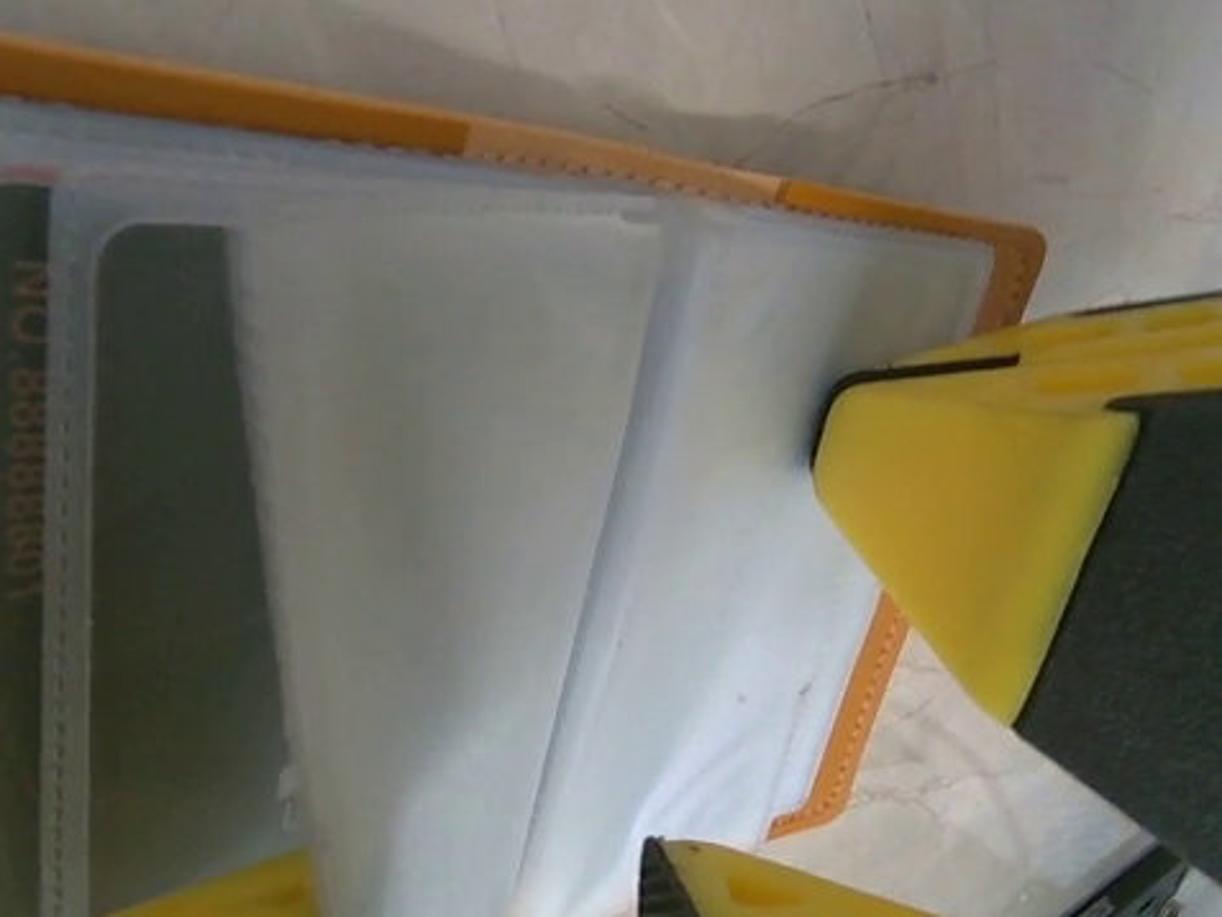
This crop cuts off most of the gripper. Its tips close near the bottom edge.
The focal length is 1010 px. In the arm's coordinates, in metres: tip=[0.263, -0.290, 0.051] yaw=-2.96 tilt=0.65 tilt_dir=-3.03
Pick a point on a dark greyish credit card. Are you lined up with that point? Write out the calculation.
Dark greyish credit card: at (16, 664)
Going straight down, the gripper lands at: (399, 766)
Error right in the picture ~ -0.032 m
Error up in the picture ~ 0.021 m
Picture right, in the arm's axes = (cos(yaw), sin(yaw)) = (cos(-2.96), sin(-2.96)) = (-0.984, -0.181)
Picture up, in the arm's axes = (-sin(yaw), cos(yaw)) = (0.181, -0.984)
Move = error right * picture right + error up * picture up = -0.032 * (-0.984, -0.181) + 0.021 * (0.181, -0.984) = (0.035, -0.015) m
New position = tip + move = (0.263, -0.290) + (0.035, -0.015) = (0.298, -0.305) m
Distance to move = sqrt(0.035**2 + (-0.015)**2) = 0.038 m
Lined up (within 0.02 m)? 0.038 >= 0.02, so no
